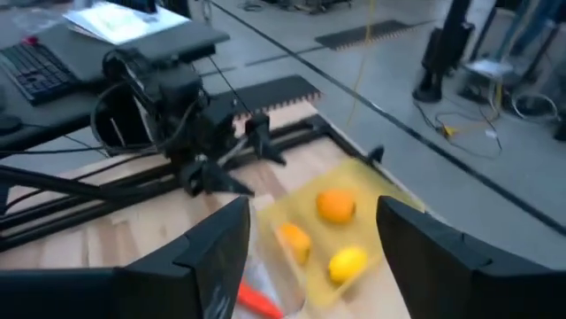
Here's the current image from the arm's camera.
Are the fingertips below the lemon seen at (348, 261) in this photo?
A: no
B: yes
A
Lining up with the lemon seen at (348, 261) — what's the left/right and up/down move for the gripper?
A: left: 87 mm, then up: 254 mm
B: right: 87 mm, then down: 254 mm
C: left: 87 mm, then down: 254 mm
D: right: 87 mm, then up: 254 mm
B
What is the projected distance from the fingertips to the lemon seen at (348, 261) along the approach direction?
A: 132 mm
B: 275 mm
B
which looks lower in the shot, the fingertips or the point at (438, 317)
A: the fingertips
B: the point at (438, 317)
B
